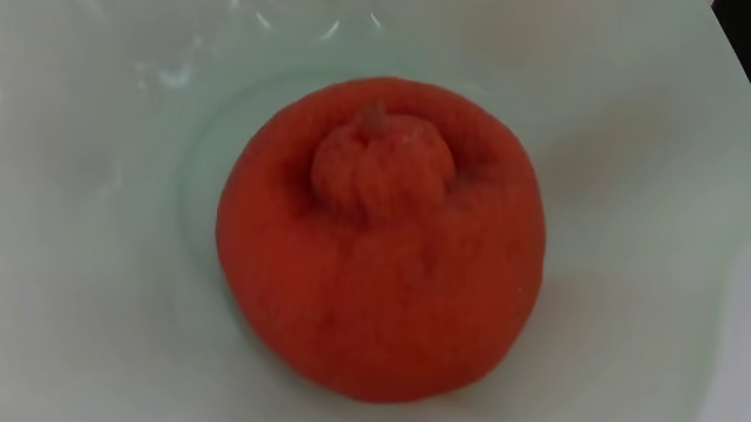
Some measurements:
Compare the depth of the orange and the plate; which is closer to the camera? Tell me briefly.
The orange is the nearer one.
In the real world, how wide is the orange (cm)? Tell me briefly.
It's about 8.2 cm across.
